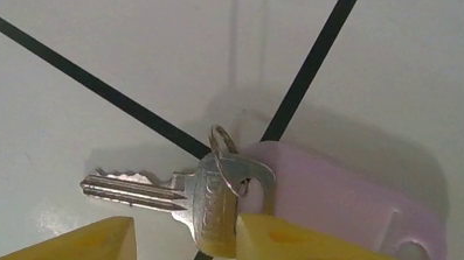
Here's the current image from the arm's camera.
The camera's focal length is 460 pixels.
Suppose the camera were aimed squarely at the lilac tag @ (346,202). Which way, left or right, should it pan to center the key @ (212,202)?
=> left
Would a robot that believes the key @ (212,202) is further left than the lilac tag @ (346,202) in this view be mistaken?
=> no
